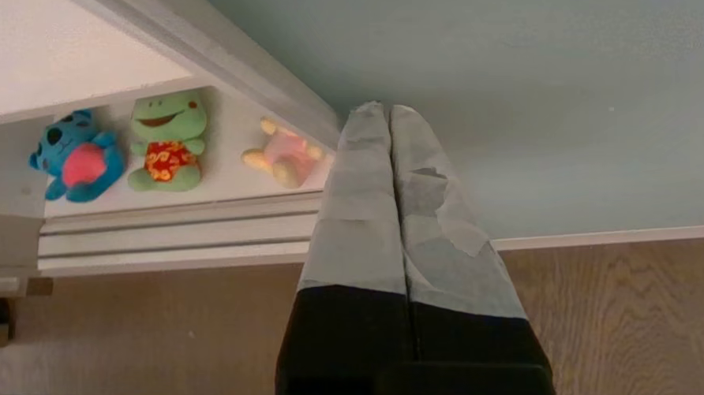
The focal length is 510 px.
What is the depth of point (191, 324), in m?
0.912
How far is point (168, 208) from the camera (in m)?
0.896
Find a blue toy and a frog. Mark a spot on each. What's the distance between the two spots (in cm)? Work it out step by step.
Blue toy: at (78, 155), depth ≈ 87.5 cm
Frog: at (169, 116), depth ≈ 83.7 cm
Offset across the image ≈ 18.4 cm
Depth offset = 87.5 - 83.7 = 3.8 cm
Total distance = √(offset across the image² + depth offset²) = √(18.4² + 3.8²) = 18.8 cm
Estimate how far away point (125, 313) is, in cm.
95.8
